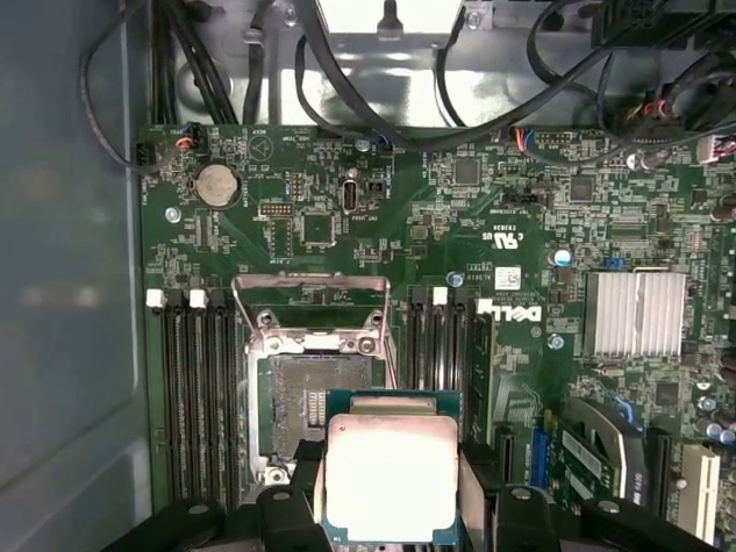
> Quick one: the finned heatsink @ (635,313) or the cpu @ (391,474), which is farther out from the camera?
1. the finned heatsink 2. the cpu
1.
